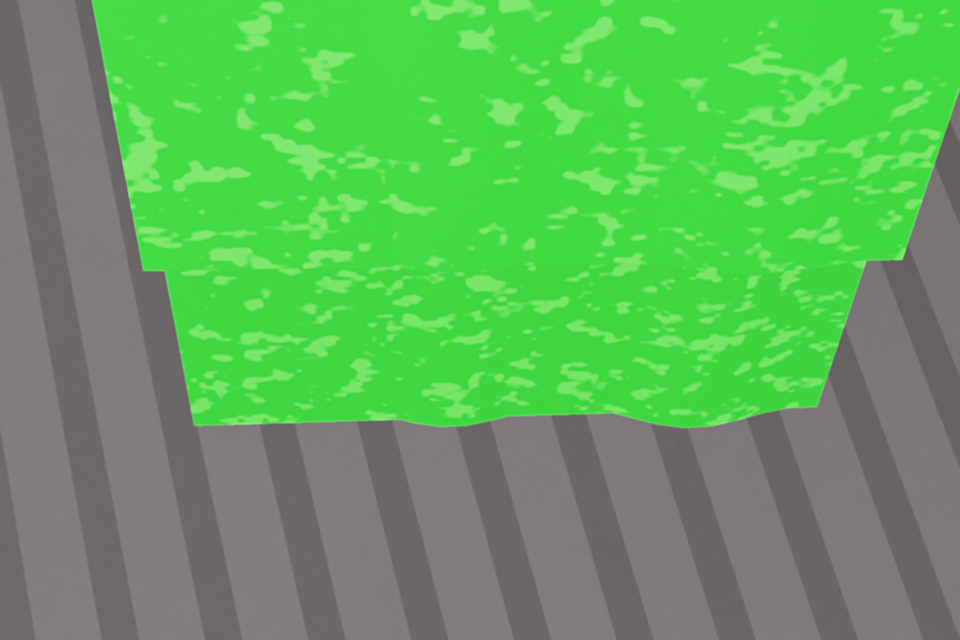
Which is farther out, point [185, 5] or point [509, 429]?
Point [509, 429].
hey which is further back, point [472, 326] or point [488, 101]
Point [472, 326].
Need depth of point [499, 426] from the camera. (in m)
0.807 metres.
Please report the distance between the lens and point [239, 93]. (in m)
0.457 metres.
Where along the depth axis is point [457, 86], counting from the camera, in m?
0.454 metres.
